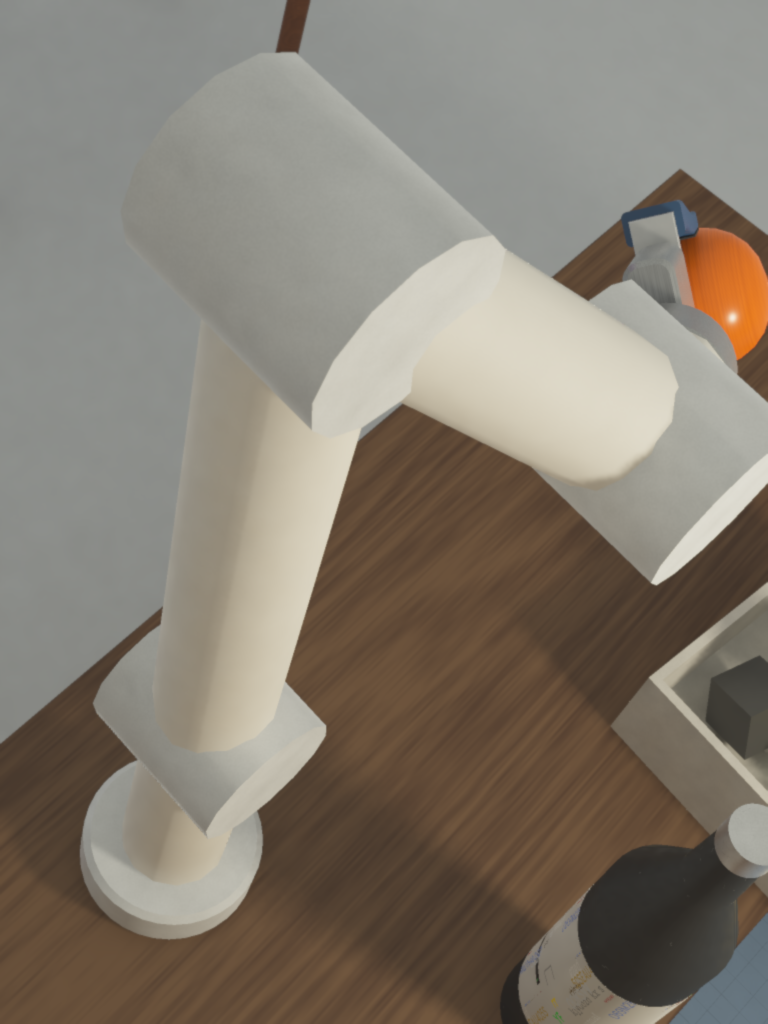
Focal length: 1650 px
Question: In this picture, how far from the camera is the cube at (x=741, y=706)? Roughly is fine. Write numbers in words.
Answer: one hundred nine centimetres

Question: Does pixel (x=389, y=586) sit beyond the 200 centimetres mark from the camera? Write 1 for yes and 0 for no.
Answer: 0

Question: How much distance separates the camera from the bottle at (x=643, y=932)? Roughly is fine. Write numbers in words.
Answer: eighty-two centimetres

